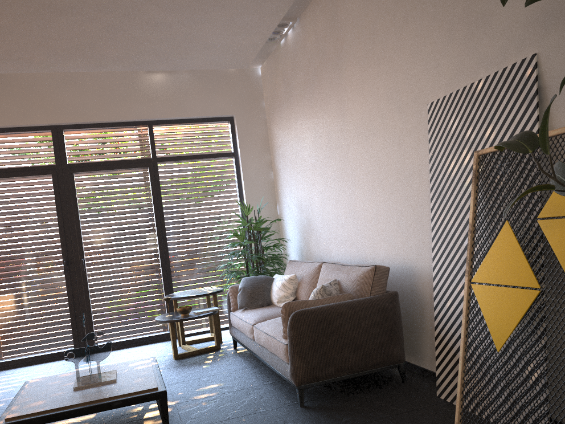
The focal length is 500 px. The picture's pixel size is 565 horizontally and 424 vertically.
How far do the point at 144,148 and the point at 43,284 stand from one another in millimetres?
2146

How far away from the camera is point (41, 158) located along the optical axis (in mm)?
6351

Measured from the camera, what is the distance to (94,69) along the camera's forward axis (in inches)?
238

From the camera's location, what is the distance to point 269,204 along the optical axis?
7044 millimetres

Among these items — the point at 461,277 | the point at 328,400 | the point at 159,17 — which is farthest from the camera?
the point at 159,17

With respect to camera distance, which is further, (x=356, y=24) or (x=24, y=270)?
(x=24, y=270)

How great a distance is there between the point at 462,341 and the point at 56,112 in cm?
548

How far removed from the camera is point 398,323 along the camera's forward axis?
3.79 m

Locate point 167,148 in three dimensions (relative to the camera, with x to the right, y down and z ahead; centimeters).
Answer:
(-155, -85, 684)

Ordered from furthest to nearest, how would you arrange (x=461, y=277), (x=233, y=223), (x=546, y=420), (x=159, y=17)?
(x=233, y=223) > (x=159, y=17) > (x=461, y=277) > (x=546, y=420)

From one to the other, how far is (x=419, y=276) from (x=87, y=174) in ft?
14.9

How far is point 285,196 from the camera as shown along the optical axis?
671cm

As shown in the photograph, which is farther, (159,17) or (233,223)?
(233,223)

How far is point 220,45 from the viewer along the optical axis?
5813 mm

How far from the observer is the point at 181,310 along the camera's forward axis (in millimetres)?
5545

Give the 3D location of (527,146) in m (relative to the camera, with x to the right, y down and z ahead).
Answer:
(0.95, -0.25, 1.98)

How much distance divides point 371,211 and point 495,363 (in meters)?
2.03

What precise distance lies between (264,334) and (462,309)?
5.57 ft

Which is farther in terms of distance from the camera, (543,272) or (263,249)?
(263,249)

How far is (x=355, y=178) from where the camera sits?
4.72 meters

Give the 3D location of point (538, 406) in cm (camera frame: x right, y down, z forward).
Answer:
(122, 93, 237)

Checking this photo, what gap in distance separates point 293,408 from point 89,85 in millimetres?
4865

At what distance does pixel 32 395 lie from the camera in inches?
140
